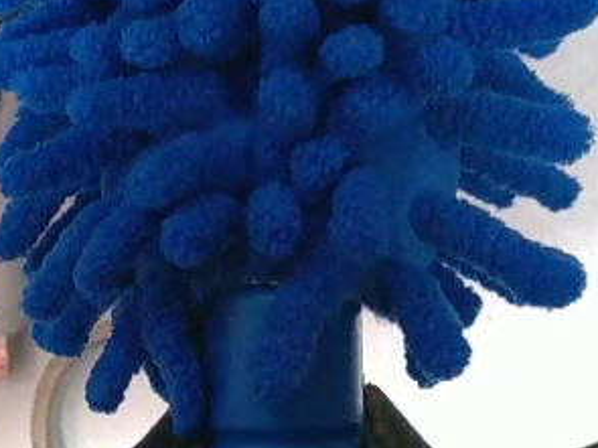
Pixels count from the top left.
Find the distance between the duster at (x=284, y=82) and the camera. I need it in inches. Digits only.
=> 4.1
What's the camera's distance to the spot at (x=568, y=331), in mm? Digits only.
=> 276
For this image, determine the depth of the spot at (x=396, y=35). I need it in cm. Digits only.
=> 10.6
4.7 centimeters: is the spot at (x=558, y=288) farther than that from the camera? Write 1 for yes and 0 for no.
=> 1
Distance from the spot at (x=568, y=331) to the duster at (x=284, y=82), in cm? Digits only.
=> 20.4
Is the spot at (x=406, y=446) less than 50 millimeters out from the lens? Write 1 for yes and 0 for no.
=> 0
